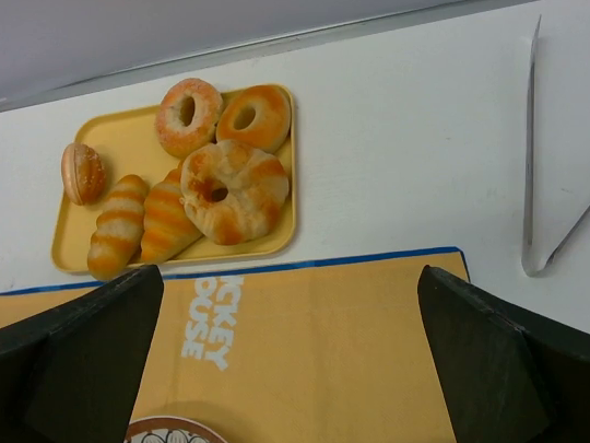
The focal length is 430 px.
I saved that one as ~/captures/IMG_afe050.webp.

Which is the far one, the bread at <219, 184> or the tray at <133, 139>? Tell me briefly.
That would be the tray.
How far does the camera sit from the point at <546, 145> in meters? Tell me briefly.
0.427 meters or so.
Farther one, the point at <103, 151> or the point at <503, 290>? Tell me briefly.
I think the point at <103, 151>.
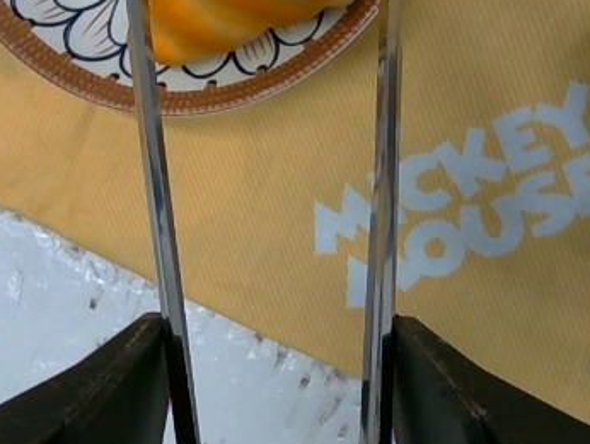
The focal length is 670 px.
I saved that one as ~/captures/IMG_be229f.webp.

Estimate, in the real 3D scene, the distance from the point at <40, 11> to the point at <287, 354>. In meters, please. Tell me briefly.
Close to 0.185 meters.
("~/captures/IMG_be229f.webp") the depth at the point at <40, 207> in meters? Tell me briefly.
Looks like 0.319 meters.
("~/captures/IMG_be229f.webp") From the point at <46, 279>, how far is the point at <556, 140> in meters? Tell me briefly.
approx 0.242 meters
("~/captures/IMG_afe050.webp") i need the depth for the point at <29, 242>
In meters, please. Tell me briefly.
The depth is 0.539 meters.
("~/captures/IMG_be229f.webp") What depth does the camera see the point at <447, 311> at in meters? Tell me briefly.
Roughly 0.296 meters from the viewpoint.
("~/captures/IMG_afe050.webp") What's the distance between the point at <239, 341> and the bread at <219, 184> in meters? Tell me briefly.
I'd say 0.159 meters.
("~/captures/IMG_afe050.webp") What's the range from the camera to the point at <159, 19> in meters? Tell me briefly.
About 0.551 meters from the camera.
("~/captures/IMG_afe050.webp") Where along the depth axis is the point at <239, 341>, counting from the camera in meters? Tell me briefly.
0.425 meters, roughly.
